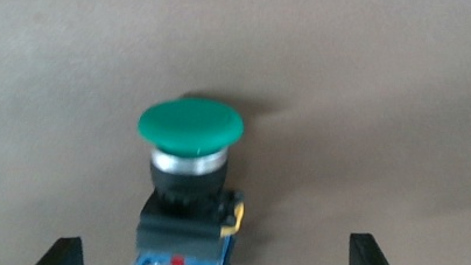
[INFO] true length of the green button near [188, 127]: 3.8 centimetres
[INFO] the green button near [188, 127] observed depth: 16.3 centimetres
